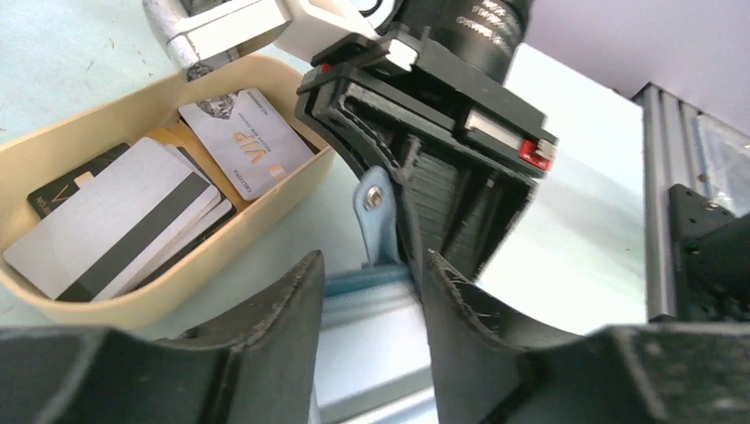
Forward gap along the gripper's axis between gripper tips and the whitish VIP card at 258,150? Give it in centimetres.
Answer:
Approx. 10.1 centimetres.
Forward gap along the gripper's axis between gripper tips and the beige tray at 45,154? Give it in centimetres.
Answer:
Approx. 6.1 centimetres.
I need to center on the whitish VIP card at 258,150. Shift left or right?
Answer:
Left.
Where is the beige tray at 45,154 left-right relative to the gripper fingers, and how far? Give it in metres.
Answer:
Left 0.163 metres.
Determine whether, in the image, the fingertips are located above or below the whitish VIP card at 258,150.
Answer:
Below.
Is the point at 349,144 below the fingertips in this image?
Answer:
No.
